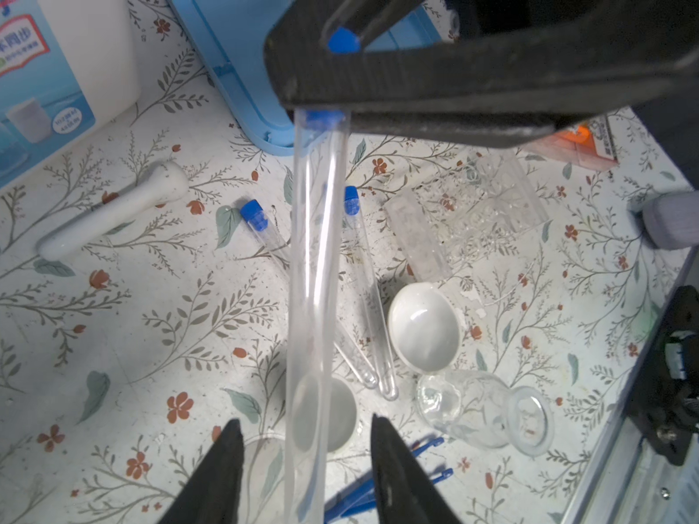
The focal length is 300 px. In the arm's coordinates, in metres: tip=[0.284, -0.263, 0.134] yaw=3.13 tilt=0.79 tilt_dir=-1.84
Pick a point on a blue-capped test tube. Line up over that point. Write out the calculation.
Blue-capped test tube: pixel (266, 233)
Going straight down, the gripper lands at: (258, 395)
Error right in the picture ≈ 0.001 m
Error up in the picture ≈ 0.111 m
Picture right, in the arm's axes = (cos(yaw), sin(yaw)) = (cos(3.13), sin(3.13)) = (-1.000, 0.012)
Picture up, in the arm's axes = (-sin(yaw), cos(yaw)) = (-0.012, -1.000)
Move = error right × picture right + error up × picture up = 0.001 × (-1.000, 0.012) + 0.111 × (-0.012, -1.000) = (-0.002, -0.111) m
Goal = tip + move = (0.284, -0.263) + (-0.002, -0.111) = (0.282, -0.374) m
Distance to move = √((-0.002)² + (-0.111)²) = 0.111 m
Already lined up (within 0.02 m)? 0.111 ≥ 0.02, so no
